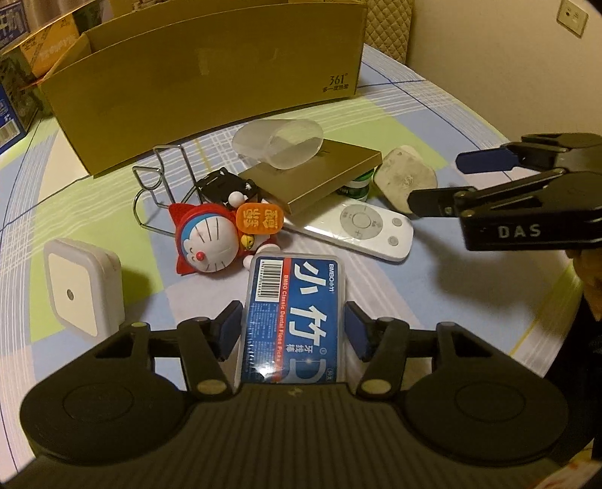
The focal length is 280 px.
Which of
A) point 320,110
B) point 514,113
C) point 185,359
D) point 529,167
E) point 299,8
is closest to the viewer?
point 185,359

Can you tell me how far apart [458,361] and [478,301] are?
0.485 feet

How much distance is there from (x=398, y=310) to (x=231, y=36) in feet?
0.852

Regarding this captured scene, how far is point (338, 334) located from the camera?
0.457ft

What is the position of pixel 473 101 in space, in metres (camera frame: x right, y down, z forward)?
(0.582, -0.446, 0.694)

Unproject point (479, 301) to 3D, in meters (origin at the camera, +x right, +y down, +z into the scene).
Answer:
(0.142, 0.048, 0.177)

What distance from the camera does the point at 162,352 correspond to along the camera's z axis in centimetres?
8.8

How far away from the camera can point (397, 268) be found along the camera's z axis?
0.633ft

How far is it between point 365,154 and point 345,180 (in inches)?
1.22

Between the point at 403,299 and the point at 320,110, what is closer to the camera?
the point at 403,299

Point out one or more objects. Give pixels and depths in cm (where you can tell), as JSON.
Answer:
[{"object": "clear plastic cup", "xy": [278, 143]}, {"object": "wire rack", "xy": [158, 188]}, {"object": "adapter", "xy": [405, 179], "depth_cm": 20.2}, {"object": "Doraemon toy", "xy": [209, 241], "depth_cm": 16.0}, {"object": "white night-light plug", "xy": [85, 286], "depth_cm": 13.1}, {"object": "white remote", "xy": [361, 231], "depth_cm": 19.3}]

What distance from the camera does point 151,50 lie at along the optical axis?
172 millimetres

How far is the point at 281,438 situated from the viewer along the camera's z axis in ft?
0.146

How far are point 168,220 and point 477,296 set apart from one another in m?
0.254

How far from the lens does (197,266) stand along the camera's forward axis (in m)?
0.166

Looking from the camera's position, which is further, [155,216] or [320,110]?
[320,110]

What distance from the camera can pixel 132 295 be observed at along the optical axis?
177 mm

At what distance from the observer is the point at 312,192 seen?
18.0 centimetres
